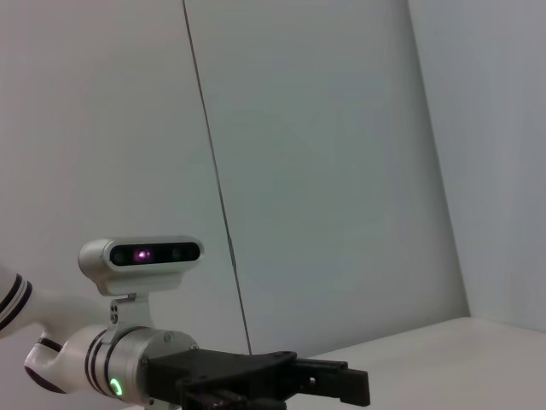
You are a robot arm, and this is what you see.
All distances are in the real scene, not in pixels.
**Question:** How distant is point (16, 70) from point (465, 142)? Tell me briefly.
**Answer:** Point (465, 142) and point (16, 70) sit about 654 millimeters from each other.

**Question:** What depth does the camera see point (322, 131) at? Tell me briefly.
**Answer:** Point (322, 131) has a depth from the camera of 825 millimeters.

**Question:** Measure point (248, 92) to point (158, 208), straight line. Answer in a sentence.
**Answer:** Measured in 3D, the distance from point (248, 92) to point (158, 208) is 225 millimeters.

